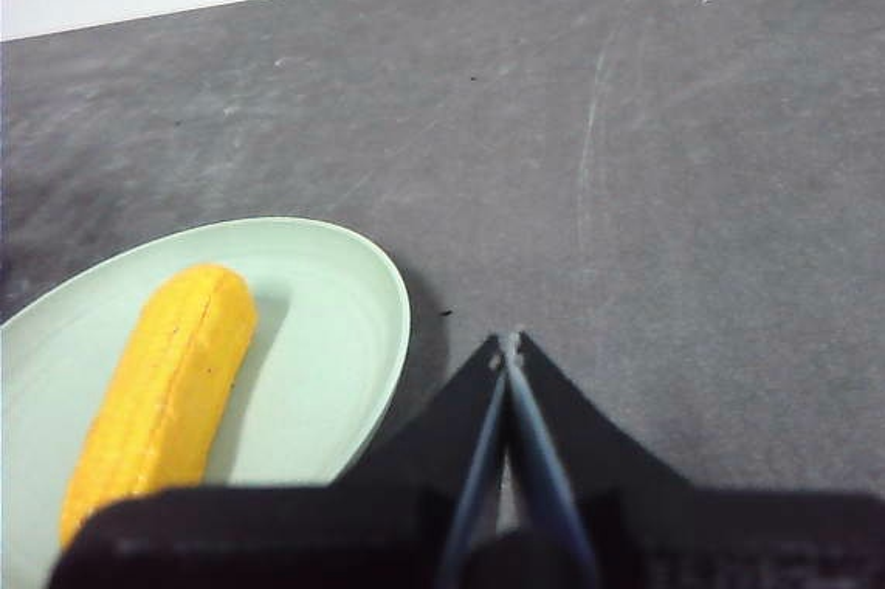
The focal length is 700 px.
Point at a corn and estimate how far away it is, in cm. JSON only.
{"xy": [161, 389], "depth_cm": 24.8}
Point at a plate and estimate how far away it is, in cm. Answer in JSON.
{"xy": [335, 341], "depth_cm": 30.3}
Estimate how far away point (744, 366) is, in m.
0.27
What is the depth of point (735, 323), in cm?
28.3
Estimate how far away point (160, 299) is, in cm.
28.8
